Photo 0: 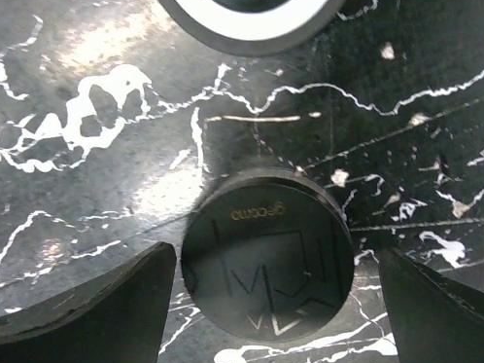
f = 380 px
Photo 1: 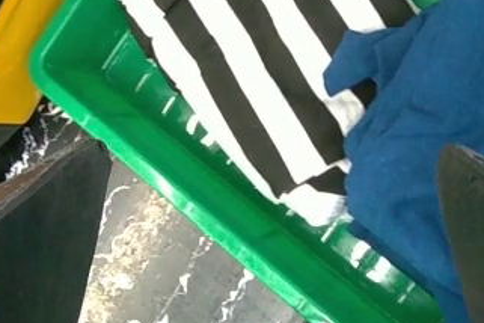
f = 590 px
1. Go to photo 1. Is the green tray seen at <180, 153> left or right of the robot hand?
left
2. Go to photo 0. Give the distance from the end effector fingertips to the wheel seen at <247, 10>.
0.089 metres
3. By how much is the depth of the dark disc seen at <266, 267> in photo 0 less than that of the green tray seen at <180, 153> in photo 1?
0.252 metres
